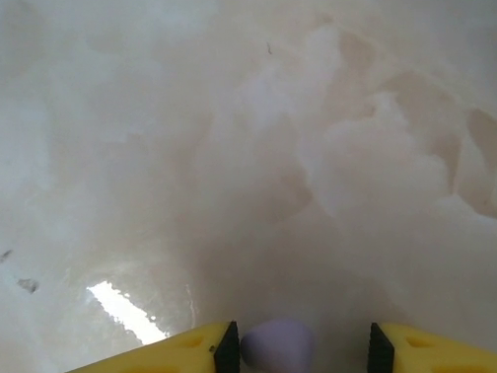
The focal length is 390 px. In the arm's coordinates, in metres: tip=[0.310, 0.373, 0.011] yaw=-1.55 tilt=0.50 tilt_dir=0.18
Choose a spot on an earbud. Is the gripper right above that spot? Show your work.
Earbud: pixel (278, 347)
Spot straight below the gripper: (306, 341)
Error right in the image ≈ -0.006 m
Error up in the image ≈ 0.001 m
Image right, in the arm's axes = (cos(yaw), sin(yaw)) = (cos(-1.55), sin(-1.55)) = (0.021, -1.000)
Image up, in the arm's axes = (-sin(yaw), cos(yaw)) = (1.000, 0.021)
Move = error right × image right + error up × image up = -0.006 × (0.021, -1.000) + 0.001 × (1.000, 0.021) = (0.001, 0.006) m
Goal = tip + move = (0.310, 0.373) + (0.001, 0.006) = (0.311, 0.379) m
Distance to move = √(0.001² + 0.006²) = 0.006 m
Lined up (within 0.02 m)? 0.006 < 0.02, so yes
